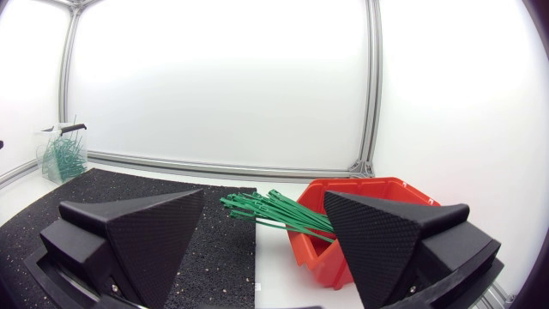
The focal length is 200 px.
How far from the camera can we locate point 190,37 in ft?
1.772

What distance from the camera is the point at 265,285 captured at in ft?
0.738

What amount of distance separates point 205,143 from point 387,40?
698 mm

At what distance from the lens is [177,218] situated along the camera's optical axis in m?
0.073

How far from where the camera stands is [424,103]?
0.355 m

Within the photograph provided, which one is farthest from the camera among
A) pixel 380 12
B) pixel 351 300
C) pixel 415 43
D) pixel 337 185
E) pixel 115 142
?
pixel 115 142

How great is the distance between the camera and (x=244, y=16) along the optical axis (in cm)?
53.2

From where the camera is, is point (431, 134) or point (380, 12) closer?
point (431, 134)

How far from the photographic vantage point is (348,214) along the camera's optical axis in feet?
0.250

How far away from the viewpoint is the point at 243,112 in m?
0.603

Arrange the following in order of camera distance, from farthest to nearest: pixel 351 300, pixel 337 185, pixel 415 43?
1. pixel 415 43
2. pixel 337 185
3. pixel 351 300

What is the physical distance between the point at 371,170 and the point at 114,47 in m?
1.067

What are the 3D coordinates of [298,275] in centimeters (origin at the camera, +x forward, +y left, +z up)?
(24.5, -4.9, -19.9)

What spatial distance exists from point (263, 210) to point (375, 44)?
2.039 feet

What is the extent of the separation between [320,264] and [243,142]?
0.474 m

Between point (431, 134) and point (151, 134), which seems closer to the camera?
point (431, 134)

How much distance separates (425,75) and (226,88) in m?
0.572

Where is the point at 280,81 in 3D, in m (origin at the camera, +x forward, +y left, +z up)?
(0.585, -0.042, 0.195)

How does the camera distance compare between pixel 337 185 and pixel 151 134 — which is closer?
pixel 337 185

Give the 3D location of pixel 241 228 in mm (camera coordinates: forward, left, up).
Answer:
(343, 47, -158)

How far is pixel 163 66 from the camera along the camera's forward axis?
55.8 cm

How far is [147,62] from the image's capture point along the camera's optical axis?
55.0cm

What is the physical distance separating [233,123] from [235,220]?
12.95 inches
